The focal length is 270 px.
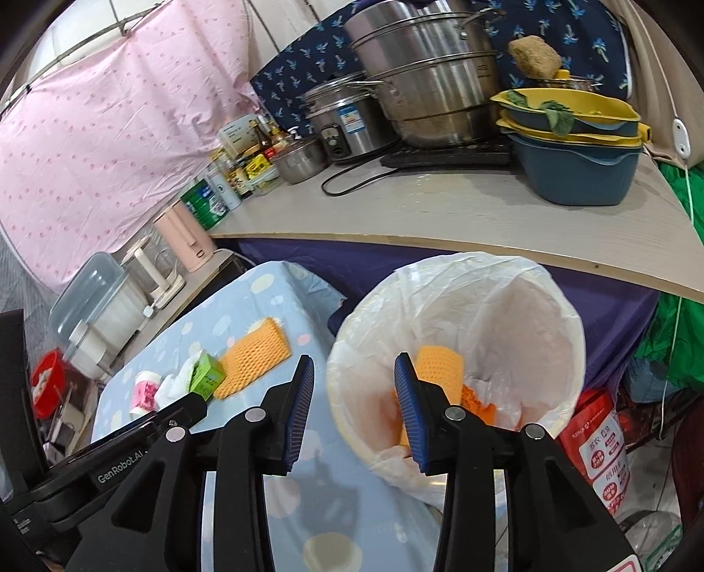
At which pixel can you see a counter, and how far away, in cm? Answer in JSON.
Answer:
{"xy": [439, 211], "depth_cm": 37.6}

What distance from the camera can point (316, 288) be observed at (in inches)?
23.61

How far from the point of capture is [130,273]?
27.26 inches

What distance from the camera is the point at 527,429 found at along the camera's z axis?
65mm

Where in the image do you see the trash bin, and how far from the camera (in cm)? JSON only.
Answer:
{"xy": [567, 335], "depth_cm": 18.8}

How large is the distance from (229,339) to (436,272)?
1.076 feet

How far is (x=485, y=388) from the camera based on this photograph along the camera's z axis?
39.2cm

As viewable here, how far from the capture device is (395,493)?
0.630ft

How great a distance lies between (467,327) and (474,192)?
21.4 cm

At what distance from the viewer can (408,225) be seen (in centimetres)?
38.1

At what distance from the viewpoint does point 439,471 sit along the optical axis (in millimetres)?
66

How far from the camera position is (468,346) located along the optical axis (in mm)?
359

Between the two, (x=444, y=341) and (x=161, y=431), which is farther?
(x=444, y=341)

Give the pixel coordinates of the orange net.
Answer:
[439,365]

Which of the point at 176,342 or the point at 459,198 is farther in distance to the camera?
the point at 176,342

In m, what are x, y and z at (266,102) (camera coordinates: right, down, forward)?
(-0.418, -0.929, 1.023)

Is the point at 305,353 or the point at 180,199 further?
the point at 180,199

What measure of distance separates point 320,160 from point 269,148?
390 millimetres

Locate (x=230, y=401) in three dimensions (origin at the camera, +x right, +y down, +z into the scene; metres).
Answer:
(-0.165, 0.141, 0.320)

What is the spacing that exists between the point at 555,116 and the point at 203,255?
3.257 feet
